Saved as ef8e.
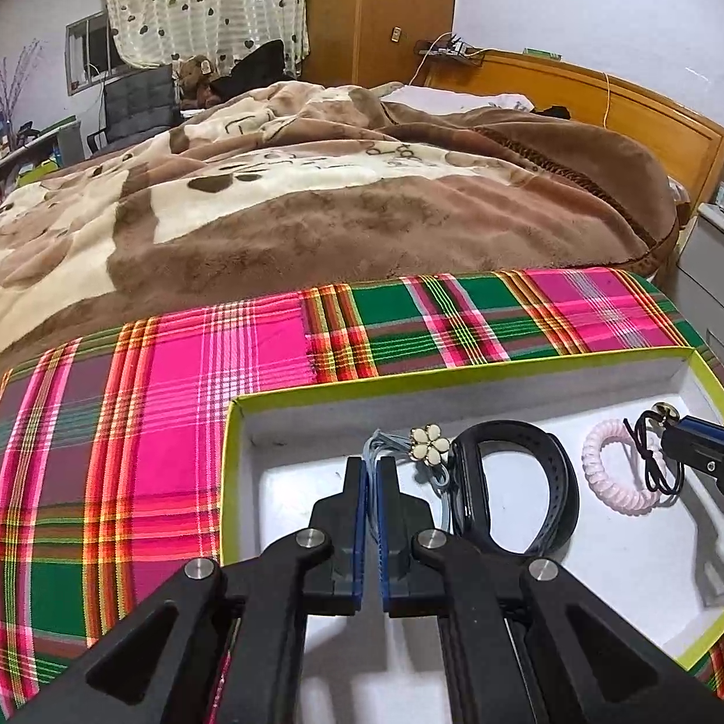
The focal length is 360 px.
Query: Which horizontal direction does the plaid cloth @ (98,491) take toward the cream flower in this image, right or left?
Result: right
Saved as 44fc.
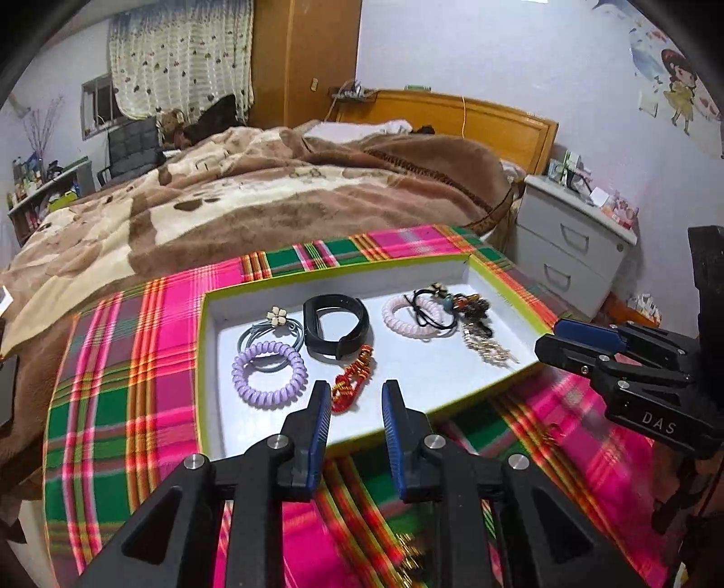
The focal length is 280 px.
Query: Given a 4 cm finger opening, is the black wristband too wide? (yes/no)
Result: yes
